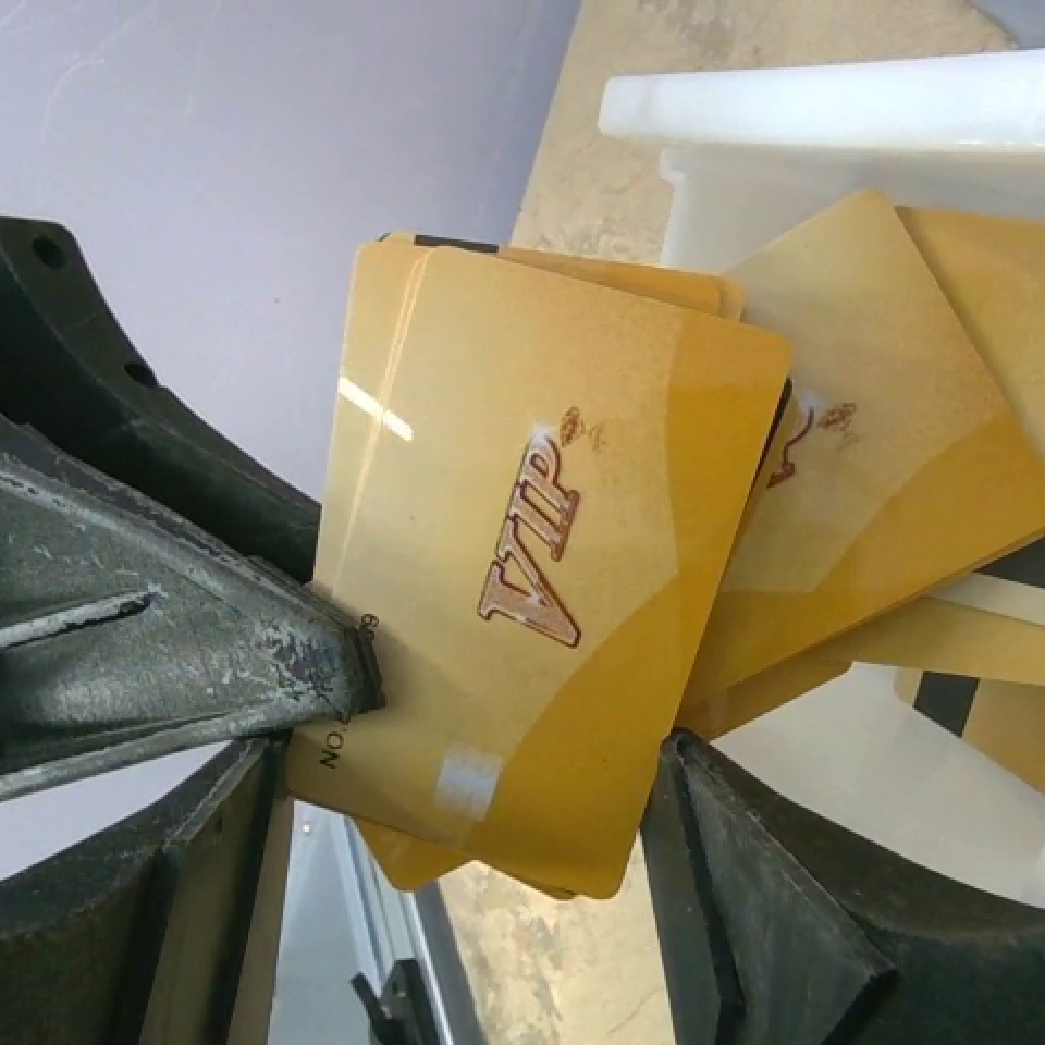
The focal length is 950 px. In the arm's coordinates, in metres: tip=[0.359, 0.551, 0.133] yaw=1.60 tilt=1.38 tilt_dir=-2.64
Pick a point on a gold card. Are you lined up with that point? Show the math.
Gold card: at (530, 560)
Spot straight below the gripper: (937, 717)
Gap right in the picture ≈ 0.034 m (as if seen from straight overhead; perspective puts the point's pixel left of the landing spot)
Gap up in the picture ≈ 0.015 m
Picture right, in the arm's axes = (cos(yaw), sin(yaw)) = (cos(1.60), sin(1.60)) = (-0.029, 1.000)
Picture up, in the arm's axes = (-sin(yaw), cos(yaw)) = (-1.000, -0.029)
Move = gap right × picture right + gap up × picture up = 0.034 × (-0.029, 1.000) + 0.015 × (-1.000, -0.029) = (-0.016, 0.034) m
Goal = tip + move = (0.359, 0.551) + (-0.016, 0.034) = (0.343, 0.585) m
Distance to move = √((-0.016)² + 0.034²) = 0.038 m
Lined up (within 0.02 m)? 0.038 ≥ 0.02, so no
